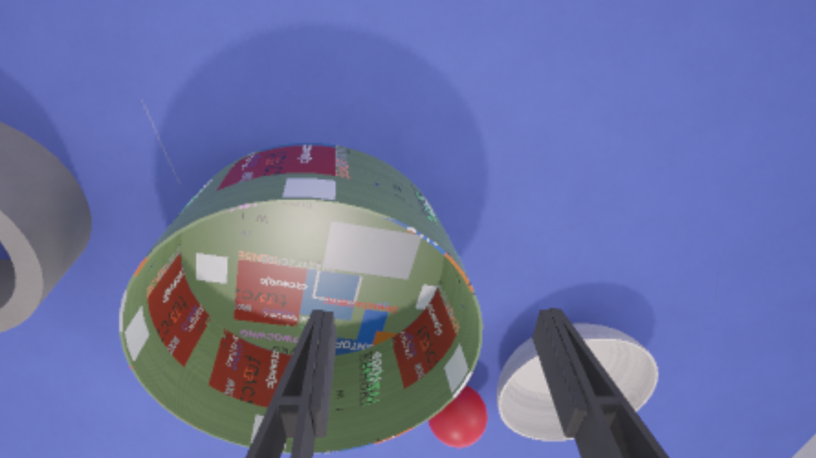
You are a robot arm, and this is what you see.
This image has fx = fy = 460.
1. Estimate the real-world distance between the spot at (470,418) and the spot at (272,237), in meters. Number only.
0.18
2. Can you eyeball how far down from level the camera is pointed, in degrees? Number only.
56
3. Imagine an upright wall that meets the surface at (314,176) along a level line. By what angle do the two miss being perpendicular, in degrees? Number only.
86
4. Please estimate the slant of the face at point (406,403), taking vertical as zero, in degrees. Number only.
4
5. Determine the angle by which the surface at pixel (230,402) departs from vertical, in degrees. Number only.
4
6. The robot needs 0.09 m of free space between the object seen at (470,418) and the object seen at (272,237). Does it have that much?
nope
